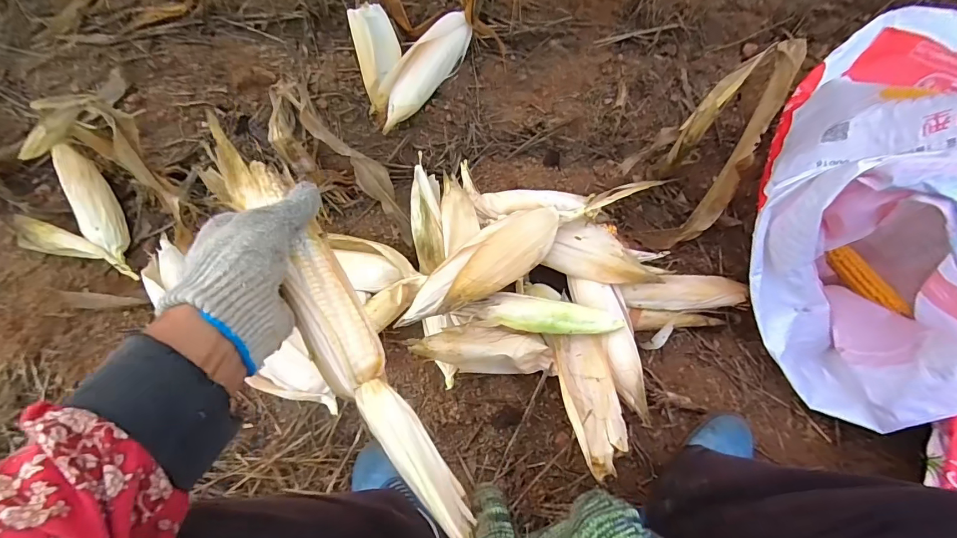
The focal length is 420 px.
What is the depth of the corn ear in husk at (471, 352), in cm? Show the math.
Edges: (406, 342), (553, 358)
Actual span ≈ 20.6 cm
Span in pixels = sqrt((553 - 406)^2 + (358 - 342)^2) = 148 px
Distance = focal length * actual span / span in pixels = 420 * 20.6 / 148 = 58.5 cm
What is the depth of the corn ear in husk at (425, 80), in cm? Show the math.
Edges: (472, 30), (382, 128)
Actual span ≈ 25.0 cm
Span in pixels = sqrt((472 - 382)^2 + (128 - 30)^2) = 133 px
Distance = focal length * actual span / span in pixels = 420 * 25.0 / 133 = 78.9 cm
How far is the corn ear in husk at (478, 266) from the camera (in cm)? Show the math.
Edges: (397, 322), (559, 225)
Actual span ≈ 26.8 cm
Span in pixels = sqrt((559 - 397)^2 + (322 - 225)^2) = 189 px
Distance = focal length * actual span / span in pixels = 420 * 26.8 / 189 = 59.6 cm
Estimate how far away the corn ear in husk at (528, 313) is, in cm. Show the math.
Edges: (467, 304), (621, 328)
Actual span ≈ 22.8 cm
Span in pixels = sqrt((621 - 467)^2 + (328 - 304)^2) = 156 px
Distance = focal length * actual span / span in pixels = 420 * 22.8 / 156 = 61.4 cm
